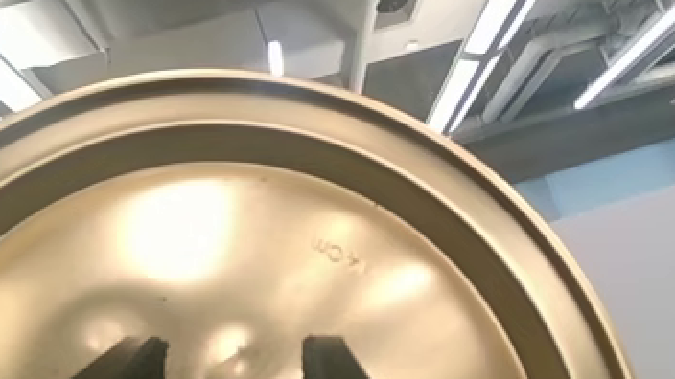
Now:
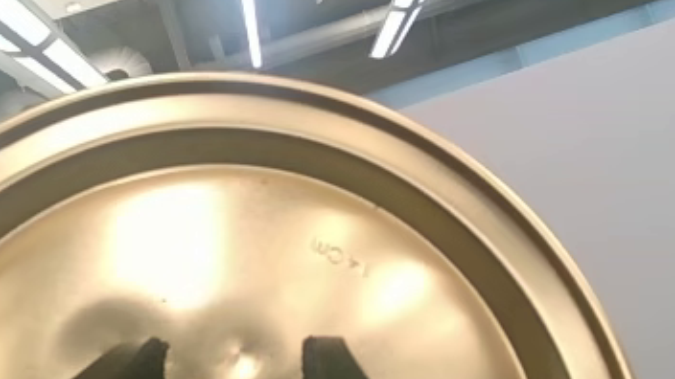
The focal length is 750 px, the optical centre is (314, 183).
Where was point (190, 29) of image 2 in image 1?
hidden
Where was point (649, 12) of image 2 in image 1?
out of view
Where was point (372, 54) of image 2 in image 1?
hidden
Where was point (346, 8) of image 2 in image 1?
hidden
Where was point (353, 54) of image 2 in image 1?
hidden
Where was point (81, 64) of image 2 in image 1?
hidden
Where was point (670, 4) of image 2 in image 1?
out of view
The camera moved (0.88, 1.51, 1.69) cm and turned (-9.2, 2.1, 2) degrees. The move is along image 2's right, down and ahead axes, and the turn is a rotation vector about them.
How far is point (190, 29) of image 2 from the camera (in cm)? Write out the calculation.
In image 1: hidden, so can't triangulate
Depth by eye ≈ 489.8 cm
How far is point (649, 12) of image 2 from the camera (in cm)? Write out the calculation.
In image 1: out of view, so can't triangulate
Depth by eye ≈ 550.8 cm
